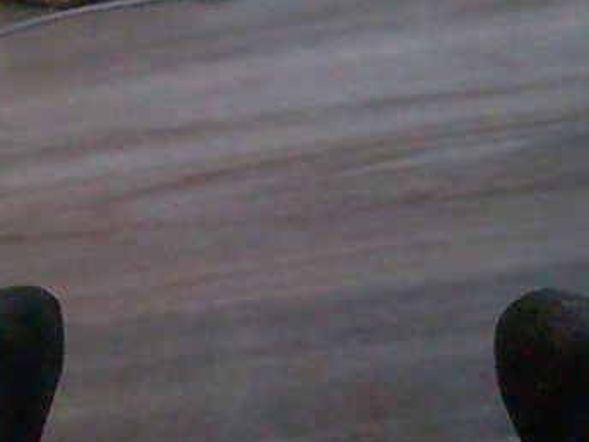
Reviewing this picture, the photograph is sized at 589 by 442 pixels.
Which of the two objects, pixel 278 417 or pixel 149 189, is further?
pixel 149 189

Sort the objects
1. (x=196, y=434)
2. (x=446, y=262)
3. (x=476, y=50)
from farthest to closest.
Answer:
(x=476, y=50)
(x=446, y=262)
(x=196, y=434)

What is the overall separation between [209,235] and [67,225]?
53 millimetres

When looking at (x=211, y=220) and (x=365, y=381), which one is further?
(x=211, y=220)

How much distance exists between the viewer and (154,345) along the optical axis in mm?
181

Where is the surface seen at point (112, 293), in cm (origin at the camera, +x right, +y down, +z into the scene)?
(-5.3, 2.1, 20.2)

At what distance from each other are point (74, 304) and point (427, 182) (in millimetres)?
121

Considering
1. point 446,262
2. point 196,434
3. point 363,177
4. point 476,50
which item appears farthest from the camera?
point 476,50

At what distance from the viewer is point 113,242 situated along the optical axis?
0.742 ft

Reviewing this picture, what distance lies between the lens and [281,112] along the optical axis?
0.300 m

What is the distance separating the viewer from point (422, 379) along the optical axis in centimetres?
16.5

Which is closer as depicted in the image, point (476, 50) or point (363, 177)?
point (363, 177)

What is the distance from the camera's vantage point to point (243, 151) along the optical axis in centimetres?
27.2

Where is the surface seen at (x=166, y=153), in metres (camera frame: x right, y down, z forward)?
(-0.050, -0.026, 0.277)

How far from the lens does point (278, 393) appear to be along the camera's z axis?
0.538 feet

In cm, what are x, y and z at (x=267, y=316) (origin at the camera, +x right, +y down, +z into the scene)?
(-0.7, 2.6, 18.8)

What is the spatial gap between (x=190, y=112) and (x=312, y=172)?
8.2cm

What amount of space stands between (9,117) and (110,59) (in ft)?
0.250

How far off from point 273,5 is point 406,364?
0.312 m

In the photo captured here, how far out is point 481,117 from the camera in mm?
277

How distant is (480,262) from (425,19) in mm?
215

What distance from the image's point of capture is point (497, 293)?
0.189 meters

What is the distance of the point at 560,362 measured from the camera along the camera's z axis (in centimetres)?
8.6
